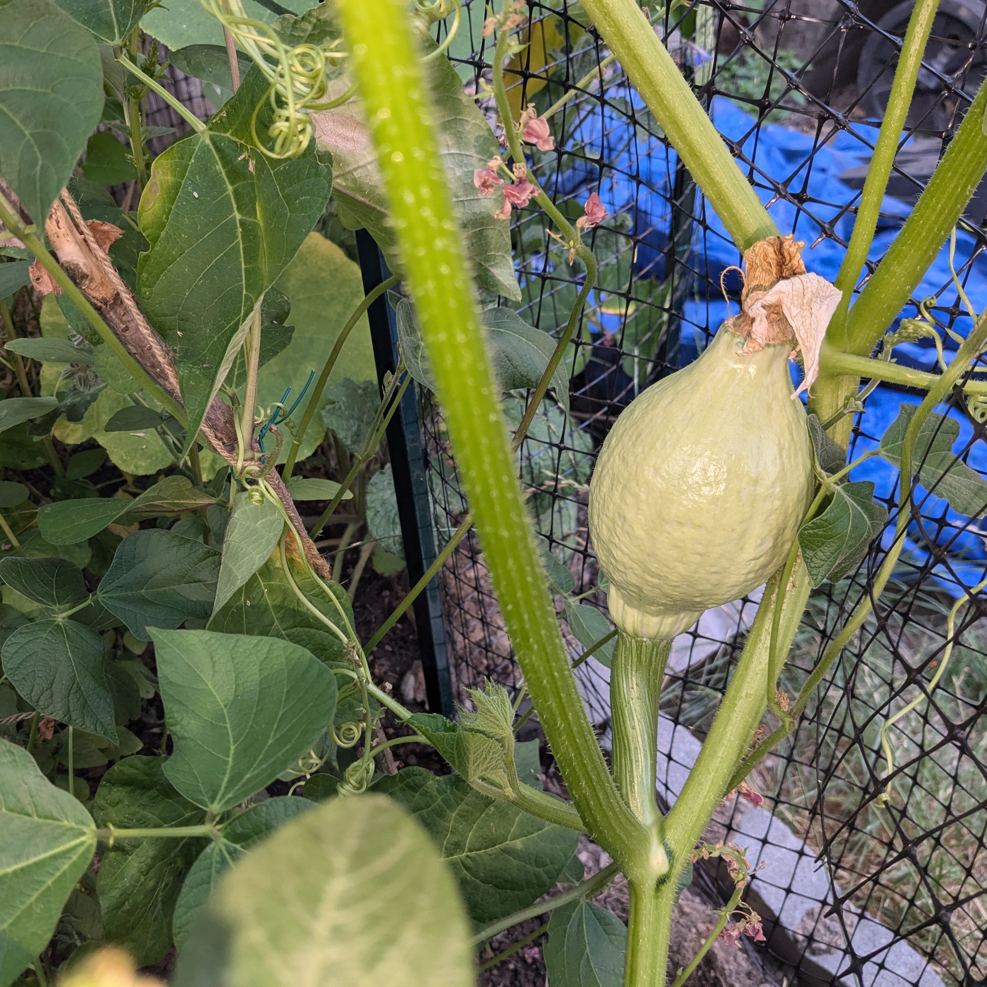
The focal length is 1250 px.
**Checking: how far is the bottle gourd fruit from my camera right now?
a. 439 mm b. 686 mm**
a

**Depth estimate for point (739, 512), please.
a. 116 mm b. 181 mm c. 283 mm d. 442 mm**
d

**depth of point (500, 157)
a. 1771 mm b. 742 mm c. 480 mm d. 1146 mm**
c

